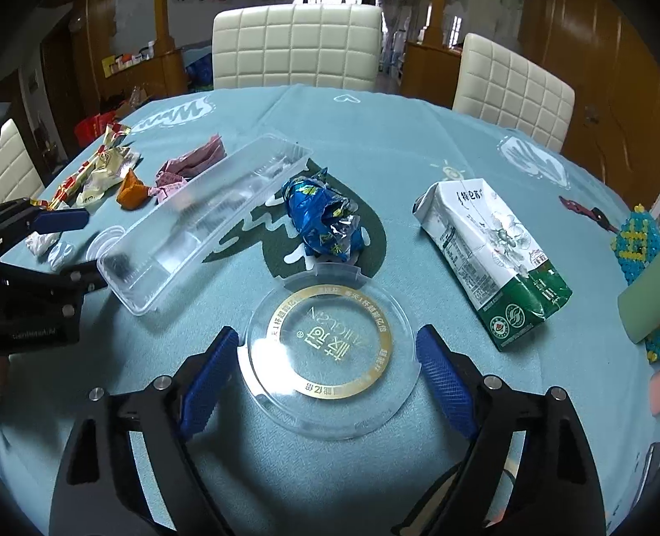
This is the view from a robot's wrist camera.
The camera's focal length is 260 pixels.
1. Camera-wise, the surface at (303, 126) or the surface at (203, 265), which is closer?
the surface at (203, 265)
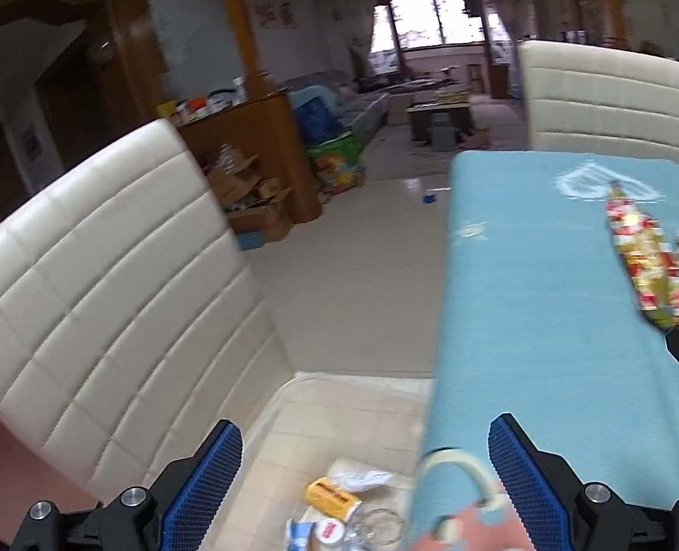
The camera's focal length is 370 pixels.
2. Camera-wise, the surface at (564, 150) or the surface at (276, 174), which is closer?
the surface at (564, 150)
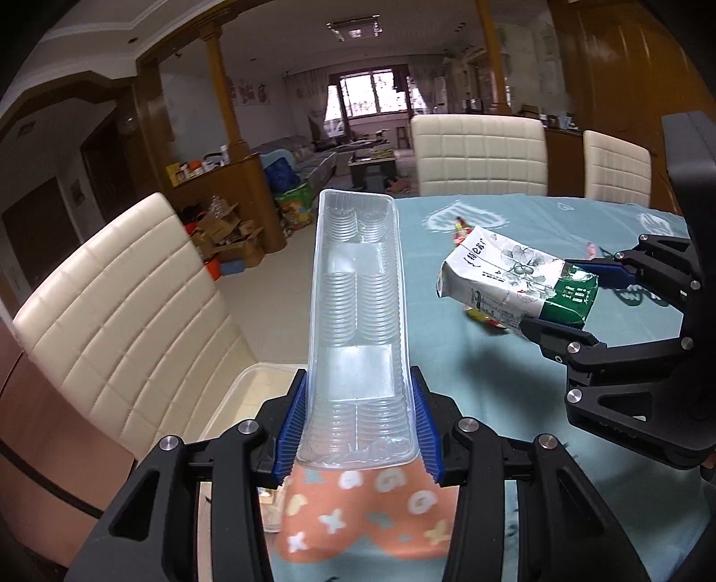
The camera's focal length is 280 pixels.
3. Camera-wise, the surface at (164, 157) or the surface at (496, 161), which is closer?
the surface at (496, 161)
